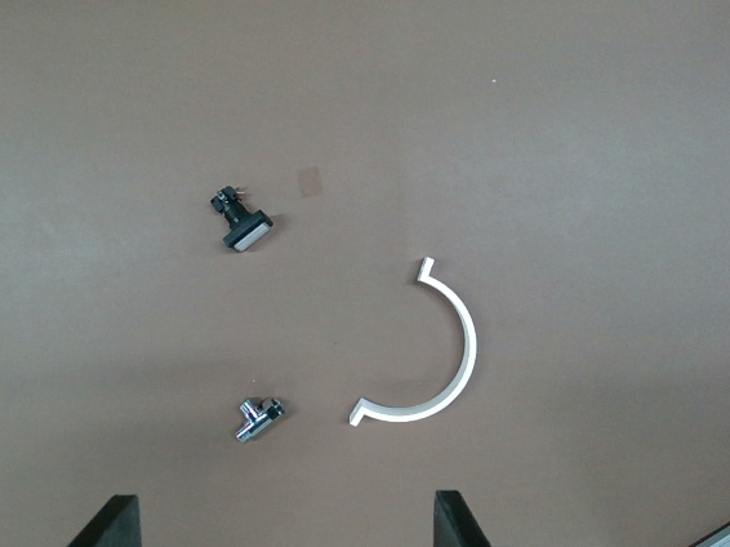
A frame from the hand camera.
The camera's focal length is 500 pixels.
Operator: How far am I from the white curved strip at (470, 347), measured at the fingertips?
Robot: About 39.2cm.
